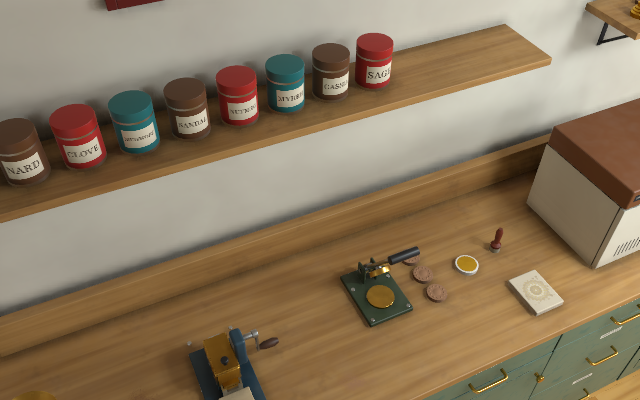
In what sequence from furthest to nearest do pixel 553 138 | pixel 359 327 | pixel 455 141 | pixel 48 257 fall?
pixel 455 141 > pixel 553 138 > pixel 359 327 > pixel 48 257

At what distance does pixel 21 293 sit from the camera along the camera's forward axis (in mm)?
1580

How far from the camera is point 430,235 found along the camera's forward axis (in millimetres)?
1929

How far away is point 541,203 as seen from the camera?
195.8cm

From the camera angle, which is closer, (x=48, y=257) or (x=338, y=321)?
(x=48, y=257)

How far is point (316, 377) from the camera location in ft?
5.158

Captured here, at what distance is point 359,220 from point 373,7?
0.682 meters

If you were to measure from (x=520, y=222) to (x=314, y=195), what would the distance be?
0.690 m

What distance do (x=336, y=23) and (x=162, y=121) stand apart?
1.562 feet

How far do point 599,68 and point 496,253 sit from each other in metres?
0.749

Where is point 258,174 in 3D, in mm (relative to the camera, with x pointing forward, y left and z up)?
(1674, 170, 71)

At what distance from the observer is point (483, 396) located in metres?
1.805

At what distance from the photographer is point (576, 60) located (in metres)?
1.965

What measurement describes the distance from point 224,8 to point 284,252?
2.588 ft

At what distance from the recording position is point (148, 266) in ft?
5.644

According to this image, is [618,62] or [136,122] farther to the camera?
[618,62]

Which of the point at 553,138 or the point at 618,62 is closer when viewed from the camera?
the point at 553,138

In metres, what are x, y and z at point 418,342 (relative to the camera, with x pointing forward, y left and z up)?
(1.649, -0.268, -0.388)

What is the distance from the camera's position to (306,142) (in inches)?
65.94

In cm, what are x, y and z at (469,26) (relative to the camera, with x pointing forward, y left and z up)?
(165.9, -41.0, 47.6)

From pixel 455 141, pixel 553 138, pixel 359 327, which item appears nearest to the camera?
pixel 359 327

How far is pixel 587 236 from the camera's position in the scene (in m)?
1.809

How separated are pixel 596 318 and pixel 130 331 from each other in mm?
1353
